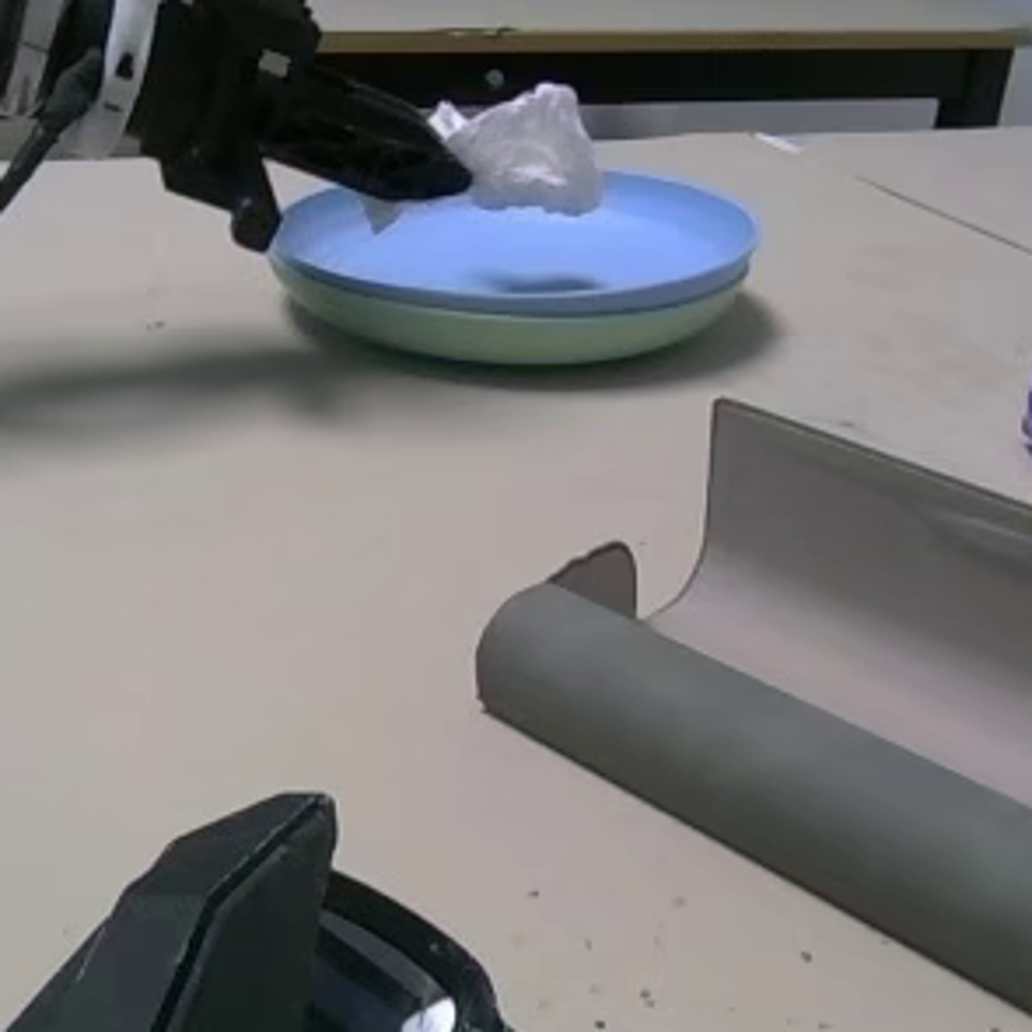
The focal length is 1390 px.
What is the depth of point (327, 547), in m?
0.37
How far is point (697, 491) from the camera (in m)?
0.42
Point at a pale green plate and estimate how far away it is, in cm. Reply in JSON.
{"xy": [491, 341], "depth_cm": 47.6}
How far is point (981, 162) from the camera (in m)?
0.86
